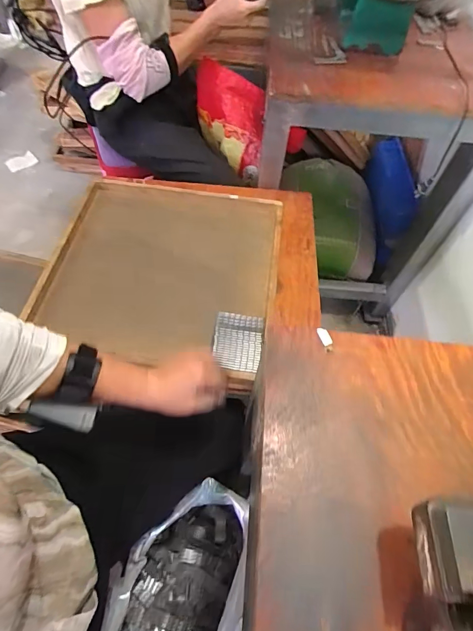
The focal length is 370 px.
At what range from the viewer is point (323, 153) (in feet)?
4.567

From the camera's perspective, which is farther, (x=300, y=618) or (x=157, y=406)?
(x=157, y=406)

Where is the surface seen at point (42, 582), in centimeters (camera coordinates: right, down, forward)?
(-16.0, 22.0, 30.5)

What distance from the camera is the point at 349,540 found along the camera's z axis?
305 millimetres

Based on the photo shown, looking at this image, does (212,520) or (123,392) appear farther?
(212,520)

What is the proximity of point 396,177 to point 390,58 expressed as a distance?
41.7 cm

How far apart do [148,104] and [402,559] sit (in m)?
0.958

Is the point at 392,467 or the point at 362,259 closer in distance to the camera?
the point at 392,467

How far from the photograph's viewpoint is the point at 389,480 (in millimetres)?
328

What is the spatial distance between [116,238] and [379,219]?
876mm

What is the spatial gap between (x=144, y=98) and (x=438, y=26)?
2.357 ft

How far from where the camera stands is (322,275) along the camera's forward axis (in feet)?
4.082

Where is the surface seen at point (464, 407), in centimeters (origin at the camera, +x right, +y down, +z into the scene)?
(22.7, 9.1, 36.7)

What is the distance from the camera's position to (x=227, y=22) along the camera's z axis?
0.784 m

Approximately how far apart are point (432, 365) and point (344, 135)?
3.943ft

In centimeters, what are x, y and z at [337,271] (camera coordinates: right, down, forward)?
(33.4, -14.5, 122.2)

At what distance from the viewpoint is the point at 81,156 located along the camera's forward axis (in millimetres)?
1581

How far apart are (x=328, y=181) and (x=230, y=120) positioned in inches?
17.61

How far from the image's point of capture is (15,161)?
66.02 inches

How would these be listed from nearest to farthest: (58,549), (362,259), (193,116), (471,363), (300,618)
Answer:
1. (300,618)
2. (58,549)
3. (471,363)
4. (193,116)
5. (362,259)

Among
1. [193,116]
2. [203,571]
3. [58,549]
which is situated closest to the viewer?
[58,549]

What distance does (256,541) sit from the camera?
0.306m

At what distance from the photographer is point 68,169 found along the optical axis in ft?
5.370
